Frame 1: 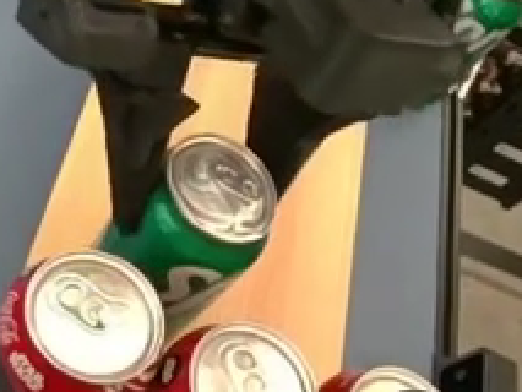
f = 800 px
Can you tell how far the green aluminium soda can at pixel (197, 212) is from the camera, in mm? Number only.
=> 324
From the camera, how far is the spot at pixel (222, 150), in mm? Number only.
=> 349
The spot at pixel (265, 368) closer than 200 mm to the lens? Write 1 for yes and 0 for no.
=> 0
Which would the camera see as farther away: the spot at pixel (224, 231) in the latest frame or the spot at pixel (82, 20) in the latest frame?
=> spot at pixel (224, 231) in the latest frame
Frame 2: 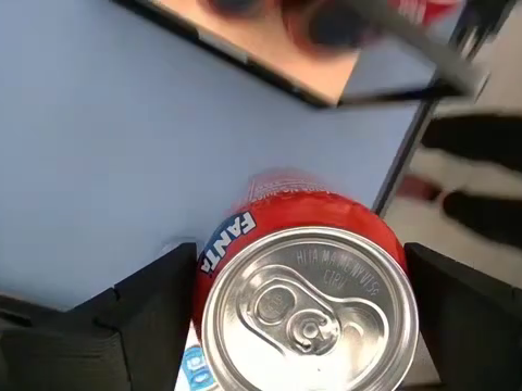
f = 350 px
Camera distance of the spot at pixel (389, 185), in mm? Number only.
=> 340
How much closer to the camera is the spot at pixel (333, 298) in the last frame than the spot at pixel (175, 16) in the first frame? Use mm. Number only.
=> 206
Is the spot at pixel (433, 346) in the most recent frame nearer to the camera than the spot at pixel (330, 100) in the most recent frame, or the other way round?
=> spot at pixel (433, 346) in the most recent frame
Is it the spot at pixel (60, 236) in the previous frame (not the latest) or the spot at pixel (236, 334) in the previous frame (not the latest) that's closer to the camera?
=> spot at pixel (236, 334) in the previous frame (not the latest)
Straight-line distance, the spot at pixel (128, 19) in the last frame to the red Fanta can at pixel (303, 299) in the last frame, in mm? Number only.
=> 244
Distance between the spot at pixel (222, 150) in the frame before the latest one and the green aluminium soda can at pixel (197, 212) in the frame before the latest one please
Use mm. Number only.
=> 37
